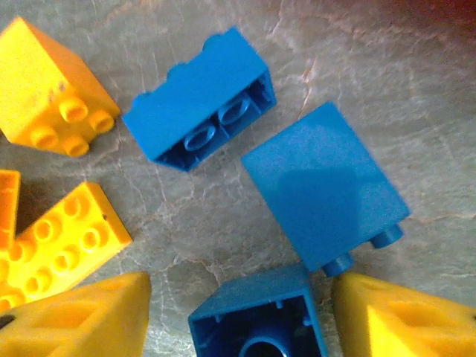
Which side of the yellow brick @ [82, 232] is the blue lego @ [324, 189] not on, left or right?
=> left
Would it be false to say the yellow brick @ [82, 232] is to the right of the blue lego @ [324, 189] from the camera's view?
=> yes
A rope from the camera is just long enough to reach the blue lego @ [324, 189]. Would it reach the yellow brick @ [82, 232] too?
=> no
